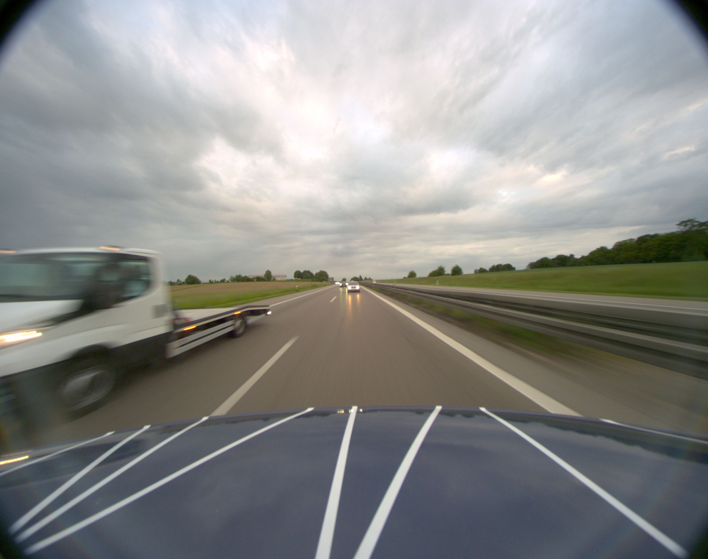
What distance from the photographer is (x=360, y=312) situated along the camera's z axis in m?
12.6

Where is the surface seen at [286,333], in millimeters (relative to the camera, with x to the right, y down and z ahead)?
(-2214, 1659, 8023)

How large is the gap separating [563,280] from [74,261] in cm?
3742

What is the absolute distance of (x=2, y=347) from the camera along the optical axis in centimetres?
254

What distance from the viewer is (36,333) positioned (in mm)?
2717

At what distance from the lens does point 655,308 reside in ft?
40.1

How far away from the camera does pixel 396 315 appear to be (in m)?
11.1

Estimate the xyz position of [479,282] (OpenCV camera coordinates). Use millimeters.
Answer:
(22387, 45, 44820)

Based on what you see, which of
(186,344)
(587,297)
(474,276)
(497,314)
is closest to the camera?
(186,344)

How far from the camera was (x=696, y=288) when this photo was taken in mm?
15905

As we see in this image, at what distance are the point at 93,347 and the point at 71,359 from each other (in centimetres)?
25

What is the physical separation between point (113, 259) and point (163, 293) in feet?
2.78

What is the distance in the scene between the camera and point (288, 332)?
8.16 metres

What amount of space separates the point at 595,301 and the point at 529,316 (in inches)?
436

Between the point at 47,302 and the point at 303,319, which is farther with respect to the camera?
the point at 303,319

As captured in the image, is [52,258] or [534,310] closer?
[52,258]

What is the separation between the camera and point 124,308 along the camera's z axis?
335cm

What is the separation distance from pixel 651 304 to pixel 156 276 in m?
21.4

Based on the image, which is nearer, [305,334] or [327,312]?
[305,334]

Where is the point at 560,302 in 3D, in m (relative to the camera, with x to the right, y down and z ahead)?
(13.14, 1.30, 15.96)

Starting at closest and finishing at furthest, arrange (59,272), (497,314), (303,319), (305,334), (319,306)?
(59,272) < (305,334) < (303,319) < (497,314) < (319,306)

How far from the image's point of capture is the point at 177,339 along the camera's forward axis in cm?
430

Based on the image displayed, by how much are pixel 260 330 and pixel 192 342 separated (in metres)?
3.77
